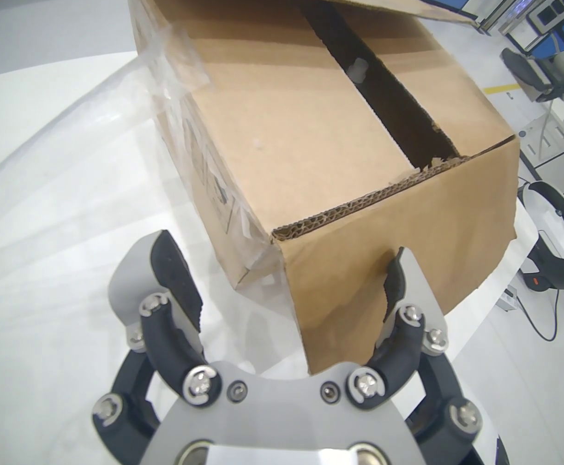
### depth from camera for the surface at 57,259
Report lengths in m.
~0.197 m

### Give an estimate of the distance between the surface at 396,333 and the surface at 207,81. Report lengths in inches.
~5.6 in

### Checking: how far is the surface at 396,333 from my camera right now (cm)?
~7.7 cm

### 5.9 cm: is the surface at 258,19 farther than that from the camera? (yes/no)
yes

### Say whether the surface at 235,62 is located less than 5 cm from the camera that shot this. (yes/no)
no

